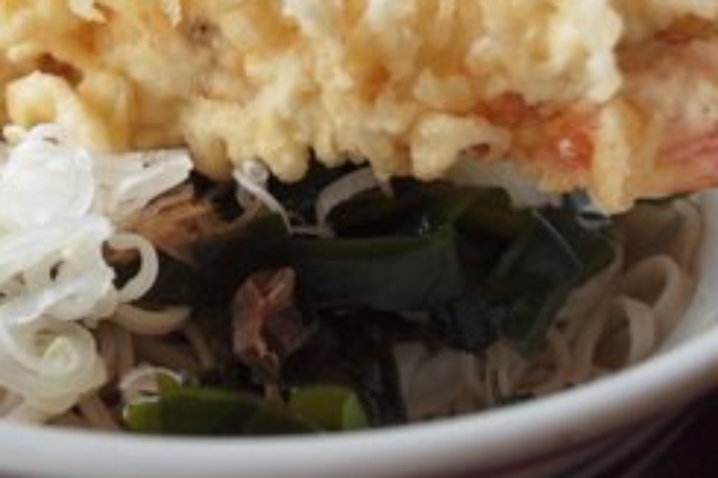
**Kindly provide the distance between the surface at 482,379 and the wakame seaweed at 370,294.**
2cm

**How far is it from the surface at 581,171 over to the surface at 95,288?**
6cm

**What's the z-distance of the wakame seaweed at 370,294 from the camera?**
27cm

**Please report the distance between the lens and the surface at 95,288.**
26cm

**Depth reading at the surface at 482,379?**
27cm

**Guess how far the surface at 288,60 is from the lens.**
25cm

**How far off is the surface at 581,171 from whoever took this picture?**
25cm

